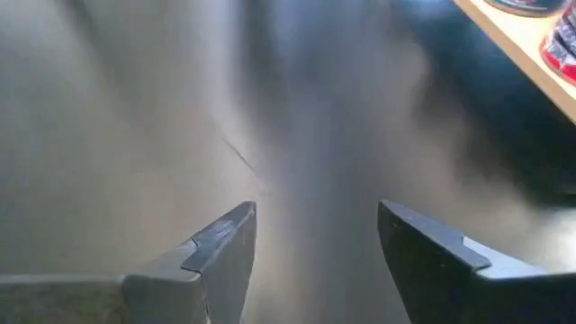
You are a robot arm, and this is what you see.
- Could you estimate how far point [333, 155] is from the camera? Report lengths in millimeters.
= 222
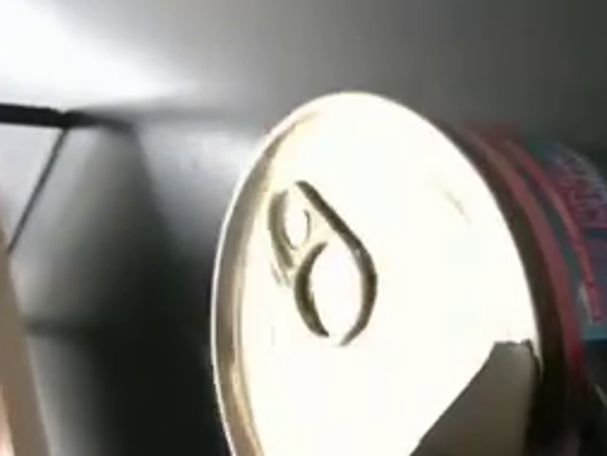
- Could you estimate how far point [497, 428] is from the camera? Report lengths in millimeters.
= 74
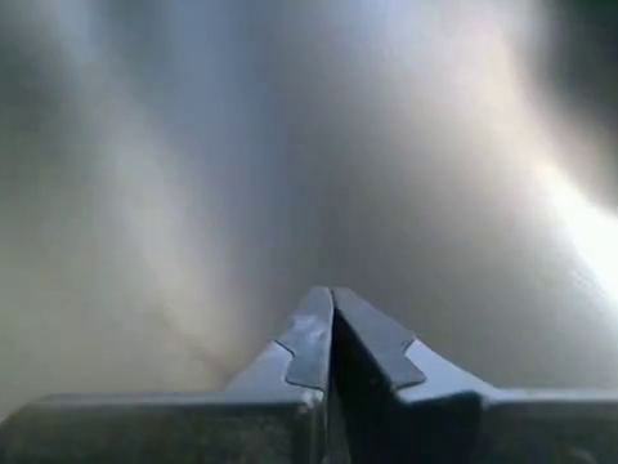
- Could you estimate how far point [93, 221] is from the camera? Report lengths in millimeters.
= 118
